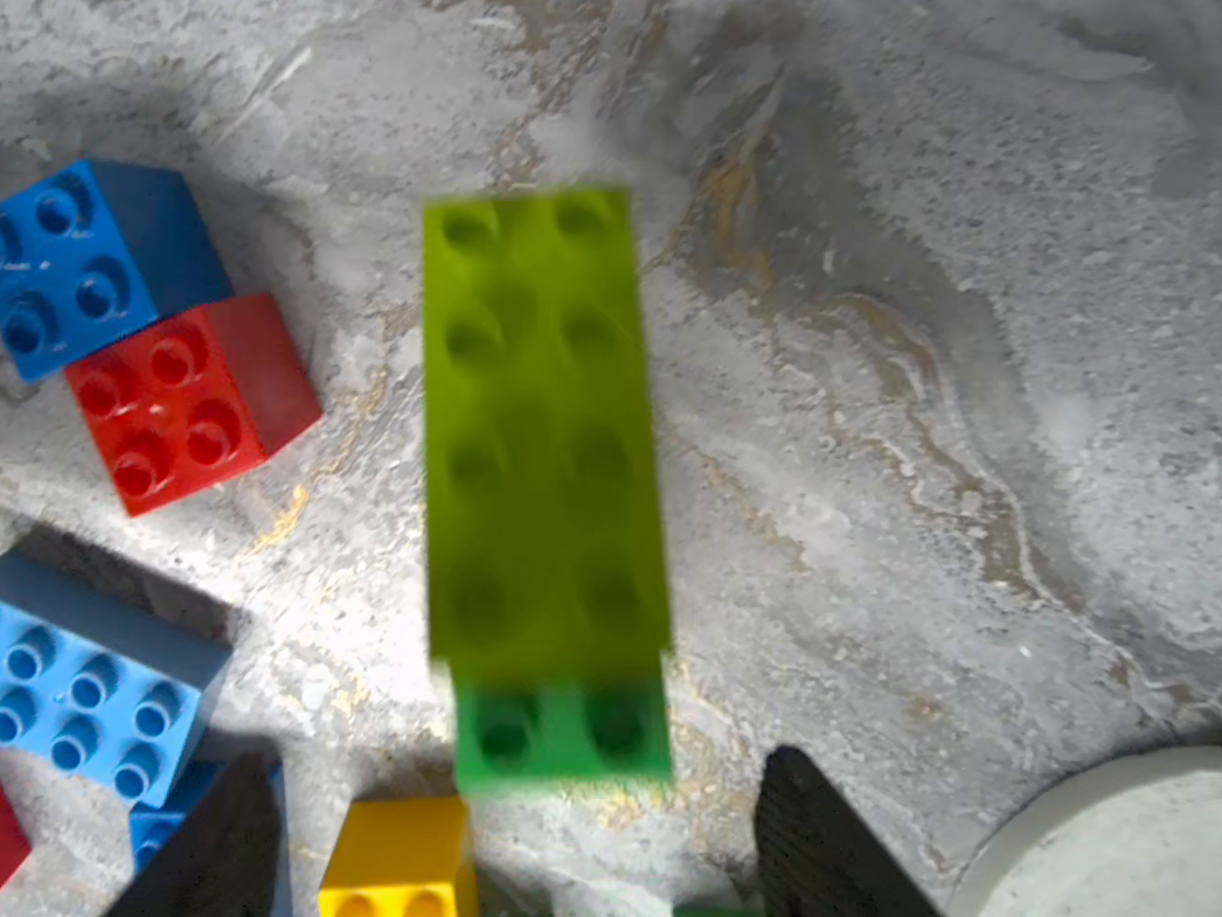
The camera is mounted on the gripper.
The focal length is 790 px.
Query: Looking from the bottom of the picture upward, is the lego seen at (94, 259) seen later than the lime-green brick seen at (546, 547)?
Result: yes
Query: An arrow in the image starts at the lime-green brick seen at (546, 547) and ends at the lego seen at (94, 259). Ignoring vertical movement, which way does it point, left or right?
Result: left
